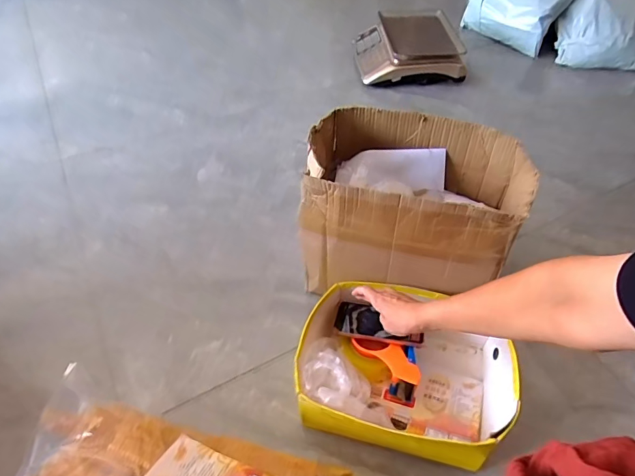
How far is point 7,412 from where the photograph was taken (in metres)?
0.704

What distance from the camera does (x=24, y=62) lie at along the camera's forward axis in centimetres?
138.9

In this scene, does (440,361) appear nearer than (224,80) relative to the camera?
Yes

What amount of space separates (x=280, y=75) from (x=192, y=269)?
70.1 centimetres

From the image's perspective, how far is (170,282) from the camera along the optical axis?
2.883ft

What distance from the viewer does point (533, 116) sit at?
126.1cm

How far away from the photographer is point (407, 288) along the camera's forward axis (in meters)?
0.741

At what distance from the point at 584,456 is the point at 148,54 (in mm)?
1597

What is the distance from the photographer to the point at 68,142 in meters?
1.199

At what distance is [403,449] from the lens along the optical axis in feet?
2.099

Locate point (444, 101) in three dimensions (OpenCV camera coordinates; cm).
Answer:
(41.2, -43.9, 135.9)

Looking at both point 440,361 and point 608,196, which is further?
point 608,196

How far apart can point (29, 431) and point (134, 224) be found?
441 mm

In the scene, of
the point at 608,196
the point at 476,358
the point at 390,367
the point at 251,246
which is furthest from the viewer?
the point at 608,196

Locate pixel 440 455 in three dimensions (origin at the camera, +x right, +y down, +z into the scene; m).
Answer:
(0.182, 0.321, 0.610)

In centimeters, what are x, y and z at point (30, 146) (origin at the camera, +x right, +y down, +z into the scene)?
(-74.0, -23.7, 117.4)

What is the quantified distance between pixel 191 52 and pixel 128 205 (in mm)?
702

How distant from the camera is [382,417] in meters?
0.648

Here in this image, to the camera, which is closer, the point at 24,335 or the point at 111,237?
the point at 24,335

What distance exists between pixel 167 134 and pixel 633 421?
49.57 inches

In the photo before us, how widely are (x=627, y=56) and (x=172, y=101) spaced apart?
1.508m

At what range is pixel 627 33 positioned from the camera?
4.478 ft

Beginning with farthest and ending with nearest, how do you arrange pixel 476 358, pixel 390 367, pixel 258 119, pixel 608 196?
pixel 258 119
pixel 608 196
pixel 476 358
pixel 390 367
